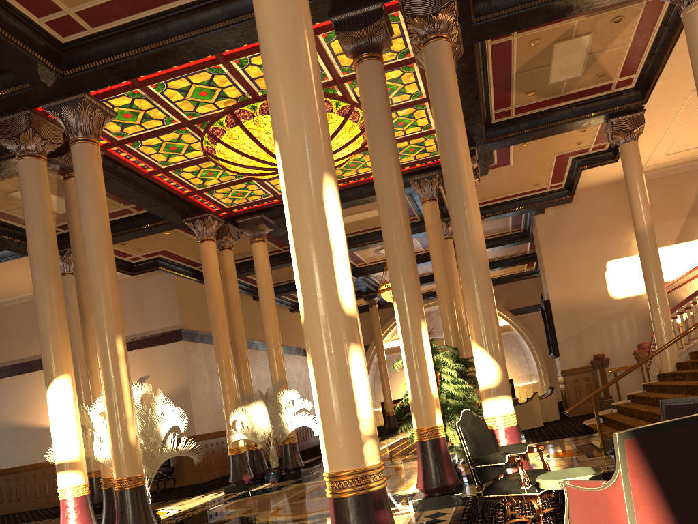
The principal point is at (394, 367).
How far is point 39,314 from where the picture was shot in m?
7.80

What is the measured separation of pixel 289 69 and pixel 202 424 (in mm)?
14538

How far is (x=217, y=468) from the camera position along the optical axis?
1726 centimetres

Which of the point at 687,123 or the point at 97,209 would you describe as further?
the point at 687,123

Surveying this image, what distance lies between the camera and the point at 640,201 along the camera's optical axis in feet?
37.0

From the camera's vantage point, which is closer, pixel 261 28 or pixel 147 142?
pixel 261 28

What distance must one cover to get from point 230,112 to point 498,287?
2074cm

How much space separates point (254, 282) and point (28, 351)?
7.11m

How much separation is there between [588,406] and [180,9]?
1375 centimetres

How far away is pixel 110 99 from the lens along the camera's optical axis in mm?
8392

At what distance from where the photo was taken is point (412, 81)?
9.31 m

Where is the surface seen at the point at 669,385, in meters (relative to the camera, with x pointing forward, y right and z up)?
(9.48, 4.39, -0.28)

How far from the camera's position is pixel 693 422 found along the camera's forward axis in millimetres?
3233

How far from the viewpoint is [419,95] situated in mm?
9764

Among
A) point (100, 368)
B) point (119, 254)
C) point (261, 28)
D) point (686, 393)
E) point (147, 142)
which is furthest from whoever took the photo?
point (119, 254)

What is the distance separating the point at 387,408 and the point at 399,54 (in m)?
17.1

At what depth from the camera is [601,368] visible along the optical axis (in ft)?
53.6

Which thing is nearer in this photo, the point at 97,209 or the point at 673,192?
the point at 97,209

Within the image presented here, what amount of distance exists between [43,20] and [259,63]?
2.58 meters

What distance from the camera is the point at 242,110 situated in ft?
29.7

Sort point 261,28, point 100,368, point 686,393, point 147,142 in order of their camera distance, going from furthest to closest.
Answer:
point 147,142 > point 686,393 > point 100,368 > point 261,28

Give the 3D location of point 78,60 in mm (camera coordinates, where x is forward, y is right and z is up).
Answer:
(7219, -3913, 3740)

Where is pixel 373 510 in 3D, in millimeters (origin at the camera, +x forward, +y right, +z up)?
(3429, -114, -827)
